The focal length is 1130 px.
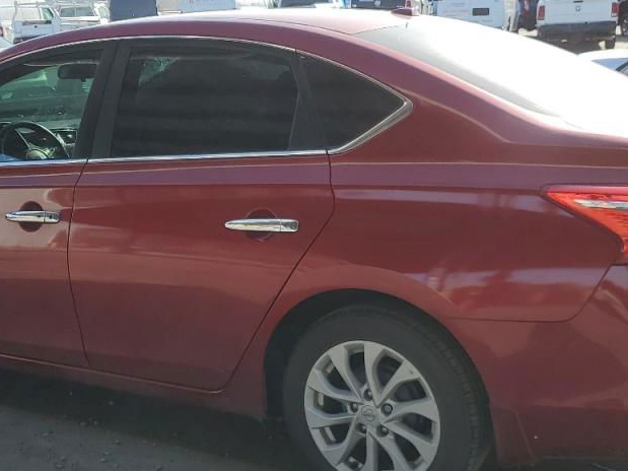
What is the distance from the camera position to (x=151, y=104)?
14.5ft

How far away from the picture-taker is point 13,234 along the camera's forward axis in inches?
183

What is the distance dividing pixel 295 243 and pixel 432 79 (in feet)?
2.35

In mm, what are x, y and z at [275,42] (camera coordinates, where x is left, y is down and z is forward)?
(141, -699, 4146)

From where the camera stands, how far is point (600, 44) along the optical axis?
105 ft

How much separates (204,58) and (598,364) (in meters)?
1.86

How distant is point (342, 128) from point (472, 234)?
64cm

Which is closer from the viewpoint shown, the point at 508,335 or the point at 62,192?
the point at 508,335

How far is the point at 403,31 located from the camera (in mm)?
4283

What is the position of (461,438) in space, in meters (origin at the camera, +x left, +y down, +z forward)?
(-0.48, 0.66, 3.70)

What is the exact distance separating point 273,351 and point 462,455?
0.81 meters

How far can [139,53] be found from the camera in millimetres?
4477

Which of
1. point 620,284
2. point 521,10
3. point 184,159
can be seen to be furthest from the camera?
point 521,10

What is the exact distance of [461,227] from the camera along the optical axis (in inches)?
142

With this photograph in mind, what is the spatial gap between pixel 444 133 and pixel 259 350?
1031mm

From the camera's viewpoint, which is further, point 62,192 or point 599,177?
point 62,192

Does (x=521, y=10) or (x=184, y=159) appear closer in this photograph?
(x=184, y=159)

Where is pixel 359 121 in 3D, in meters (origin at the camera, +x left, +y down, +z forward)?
(-0.16, -0.39, 3.92)

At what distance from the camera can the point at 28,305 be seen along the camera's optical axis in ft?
15.3

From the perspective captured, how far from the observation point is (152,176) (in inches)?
169

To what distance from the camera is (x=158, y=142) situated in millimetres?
4350

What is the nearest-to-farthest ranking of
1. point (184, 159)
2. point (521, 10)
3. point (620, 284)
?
point (620, 284) → point (184, 159) → point (521, 10)

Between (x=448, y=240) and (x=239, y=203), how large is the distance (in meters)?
0.82
